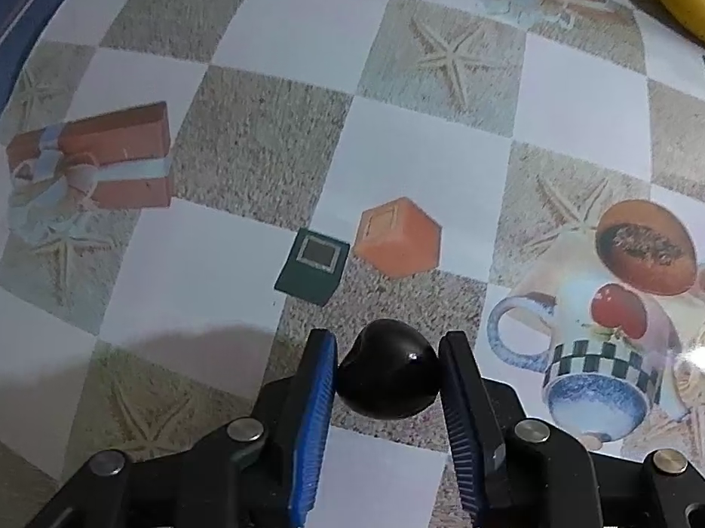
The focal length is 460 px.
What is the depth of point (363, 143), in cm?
17.7
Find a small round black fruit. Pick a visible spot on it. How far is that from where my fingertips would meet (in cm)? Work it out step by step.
Where the fingertips would meet: pixel (381, 341), depth ≈ 13.1 cm
Small round black fruit: pixel (388, 375), depth ≈ 10.4 cm
Ahead = object depth − fingertip depth = 10.4 − 13.1 = -2.7 cm
Right of the fingertips ≈ 0.2 cm
Down from the fingertips ≈ 0.1 cm
Straight-line distance = √(ahead² + right² + down²) = √((-2.7)² + 0.2² + 0.1²) = 2.7 cm
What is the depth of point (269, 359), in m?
0.15
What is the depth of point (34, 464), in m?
0.12
